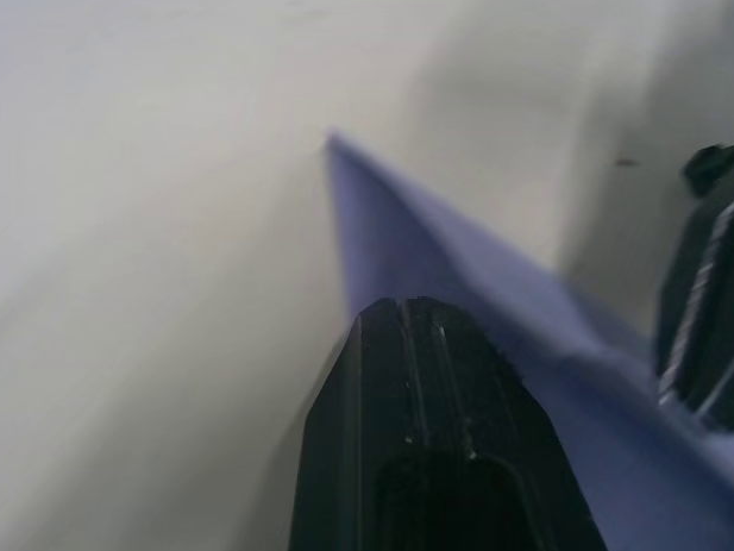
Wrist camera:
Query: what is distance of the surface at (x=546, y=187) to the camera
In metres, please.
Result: About 0.126 m.
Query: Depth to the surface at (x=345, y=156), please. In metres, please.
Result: Roughly 0.120 m from the viewpoint.
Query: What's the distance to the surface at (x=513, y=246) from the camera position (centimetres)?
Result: The surface at (x=513, y=246) sits about 11.2 cm away.
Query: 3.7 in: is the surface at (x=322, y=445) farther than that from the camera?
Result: nope
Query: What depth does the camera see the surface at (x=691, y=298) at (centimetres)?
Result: Approximately 6.7 cm.
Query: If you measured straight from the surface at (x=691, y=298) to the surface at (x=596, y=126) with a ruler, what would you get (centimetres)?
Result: My estimate is 9.2 cm.
